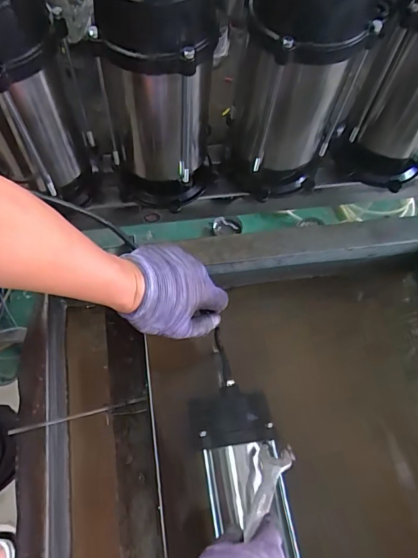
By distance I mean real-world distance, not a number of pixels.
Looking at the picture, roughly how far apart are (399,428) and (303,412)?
12.8 cm

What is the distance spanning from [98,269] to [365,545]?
48.7cm

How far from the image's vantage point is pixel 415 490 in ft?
1.807

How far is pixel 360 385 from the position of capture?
23.77 inches

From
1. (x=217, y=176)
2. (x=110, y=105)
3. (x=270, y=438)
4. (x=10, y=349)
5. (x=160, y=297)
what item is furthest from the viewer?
(x=10, y=349)

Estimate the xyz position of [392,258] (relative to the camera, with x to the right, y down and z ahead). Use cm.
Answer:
(27.4, -3.1, 63.3)

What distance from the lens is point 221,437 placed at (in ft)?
1.840

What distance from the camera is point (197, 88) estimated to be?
43.0 cm

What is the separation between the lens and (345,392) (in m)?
0.605

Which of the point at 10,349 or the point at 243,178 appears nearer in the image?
the point at 243,178

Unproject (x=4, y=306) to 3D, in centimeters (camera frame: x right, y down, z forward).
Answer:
(-69.1, 9.2, 135.8)

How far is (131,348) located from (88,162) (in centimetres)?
28.8

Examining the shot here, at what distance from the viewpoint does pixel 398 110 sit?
0.555 meters

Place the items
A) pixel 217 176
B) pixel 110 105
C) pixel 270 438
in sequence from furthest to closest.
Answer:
pixel 217 176
pixel 270 438
pixel 110 105

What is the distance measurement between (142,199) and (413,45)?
376mm

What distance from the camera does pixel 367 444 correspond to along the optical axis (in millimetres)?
579

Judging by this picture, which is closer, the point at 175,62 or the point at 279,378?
the point at 175,62

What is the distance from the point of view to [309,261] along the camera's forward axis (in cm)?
60.1

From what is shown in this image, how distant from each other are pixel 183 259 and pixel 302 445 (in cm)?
32.7

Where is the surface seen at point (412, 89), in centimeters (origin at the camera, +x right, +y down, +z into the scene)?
(25.4, -23.6, 52.9)

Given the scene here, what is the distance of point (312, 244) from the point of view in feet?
1.922

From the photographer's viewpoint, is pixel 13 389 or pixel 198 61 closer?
pixel 198 61
